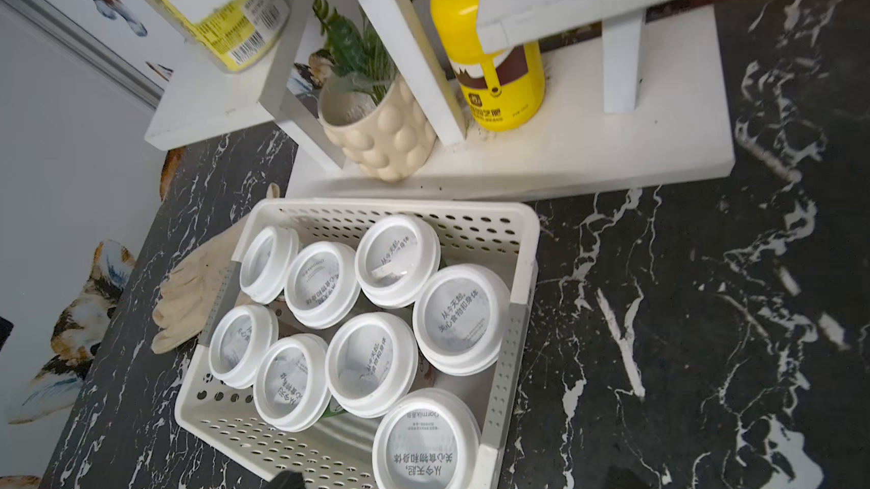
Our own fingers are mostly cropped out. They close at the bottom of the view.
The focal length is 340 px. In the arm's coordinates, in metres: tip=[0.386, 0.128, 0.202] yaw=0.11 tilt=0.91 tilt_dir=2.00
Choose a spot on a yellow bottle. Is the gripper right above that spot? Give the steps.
Yellow bottle: pixel (497, 82)
Going straight down, the gripper lands at: (551, 459)
Gap right in the picture ≈ -0.005 m
Gap up in the picture ≈ 0.265 m
Picture right, in the arm's axes = (cos(yaw), sin(yaw)) = (cos(0.11), sin(0.11)) = (0.994, 0.110)
Picture up, in the arm's axes = (-sin(yaw), cos(yaw)) = (-0.110, 0.994)
Move = gap right · picture right + gap up · picture up = -0.005 · (0.994, 0.110) + 0.265 · (-0.110, 0.994) = (-0.034, 0.263) m
Goal = tip + move = (0.386, 0.128) + (-0.034, 0.263) = (0.352, 0.391) m
Length of the move = √((-0.034)² + 0.263²) = 0.265 m
Lined up (within 0.02 m)? 0.265 ≥ 0.02, so no
